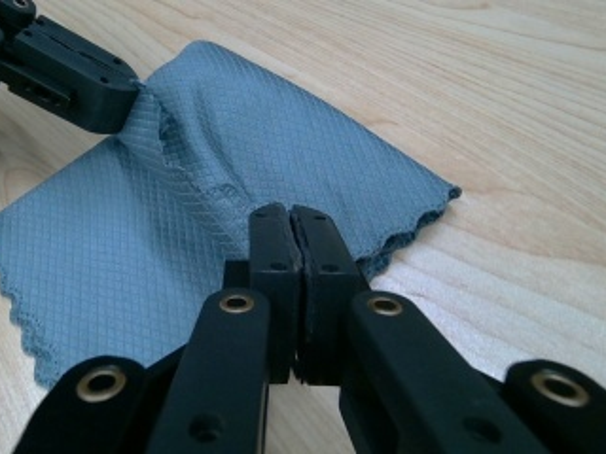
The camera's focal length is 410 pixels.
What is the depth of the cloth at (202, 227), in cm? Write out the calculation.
Physical size ≈ 13.1 cm
Edges: (35, 372), (336, 112)
Size in the image = √((336 − 35)² + (372 − 112)²) = 398 px
Distance = focal length × physical size ÷ size in the image = 410 × 13.1 ÷ 398 = 13.5 cm
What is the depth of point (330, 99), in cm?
18.1
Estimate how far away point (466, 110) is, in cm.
16.6
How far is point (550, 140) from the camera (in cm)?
15.2
